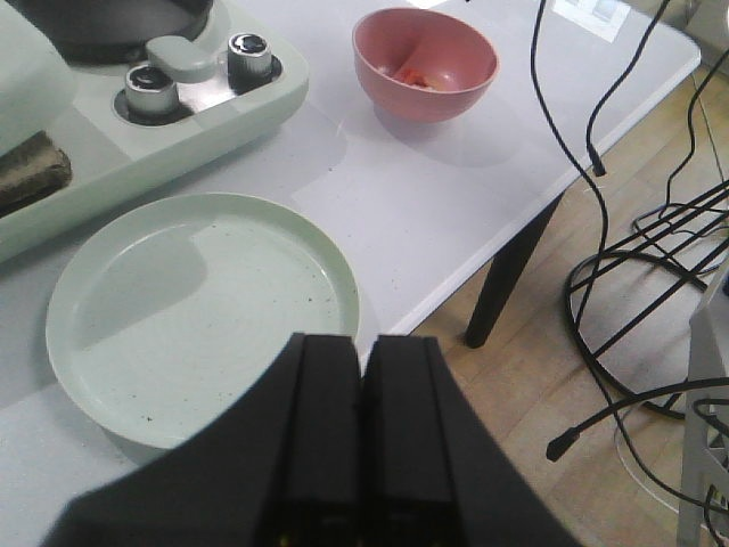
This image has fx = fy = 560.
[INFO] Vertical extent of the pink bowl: 2.4 inches
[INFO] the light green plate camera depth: 14.1 inches
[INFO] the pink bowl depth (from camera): 22.0 inches
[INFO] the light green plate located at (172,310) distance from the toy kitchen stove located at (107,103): 6.1 inches
